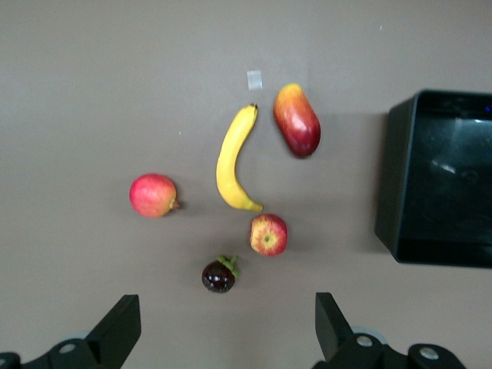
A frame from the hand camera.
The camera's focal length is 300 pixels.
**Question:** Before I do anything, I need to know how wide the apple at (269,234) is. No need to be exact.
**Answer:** 6 centimetres

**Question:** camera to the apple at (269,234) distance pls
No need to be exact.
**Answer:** 51 centimetres

